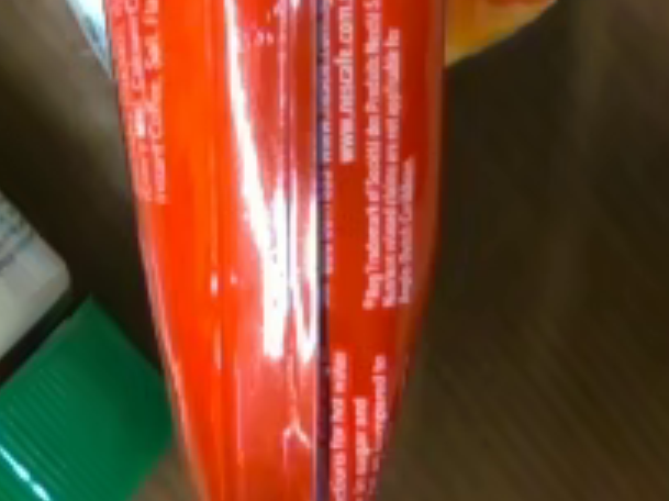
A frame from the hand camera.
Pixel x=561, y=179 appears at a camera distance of 217 mm.
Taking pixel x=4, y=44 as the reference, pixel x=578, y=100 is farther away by 29 mm.
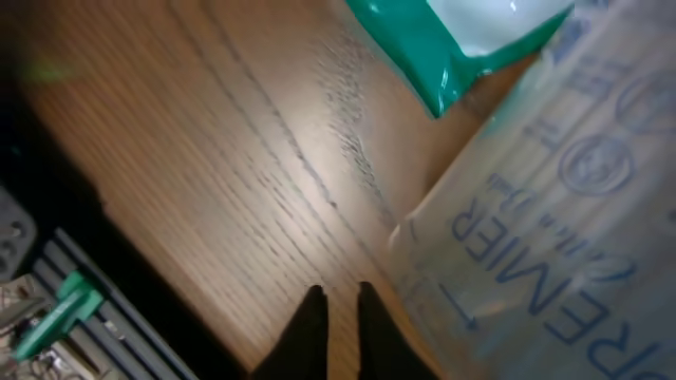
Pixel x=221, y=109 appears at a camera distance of 148 mm.
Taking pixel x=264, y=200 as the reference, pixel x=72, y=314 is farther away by 35 mm.
